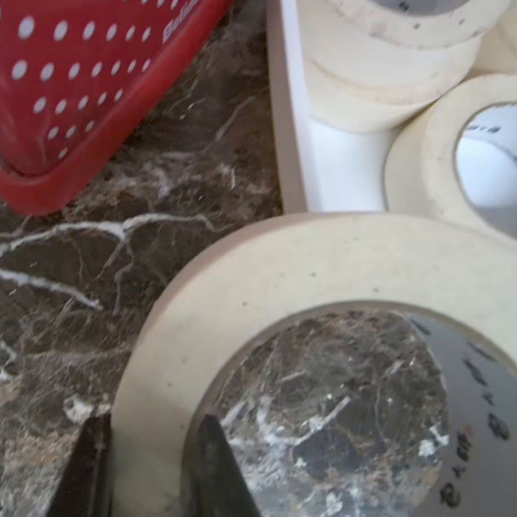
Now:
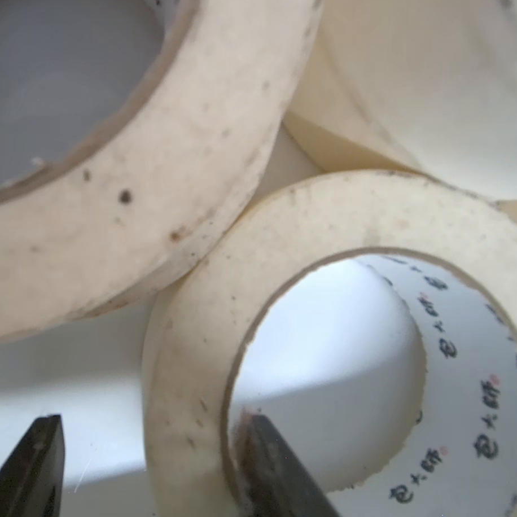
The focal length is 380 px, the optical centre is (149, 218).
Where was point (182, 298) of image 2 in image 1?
[435, 106]
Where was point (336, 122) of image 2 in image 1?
[499, 62]
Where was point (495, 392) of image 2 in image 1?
out of view
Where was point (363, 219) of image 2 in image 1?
[516, 92]
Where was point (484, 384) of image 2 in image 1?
out of view
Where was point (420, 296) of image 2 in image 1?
out of view
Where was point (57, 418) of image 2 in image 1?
on the gripper
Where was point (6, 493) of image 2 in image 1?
on the gripper
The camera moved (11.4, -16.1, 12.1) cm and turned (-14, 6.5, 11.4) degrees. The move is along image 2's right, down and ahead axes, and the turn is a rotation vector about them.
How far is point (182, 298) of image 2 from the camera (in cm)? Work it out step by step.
In image 1: (435, 106)
Lens distortion: small, but non-square pixels can throw off triangulation
Depth: about 9.2 cm
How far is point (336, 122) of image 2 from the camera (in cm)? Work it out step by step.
In image 1: (499, 62)
Lens distortion: small, but non-square pixels can throw off triangulation
Depth: about 10.3 cm
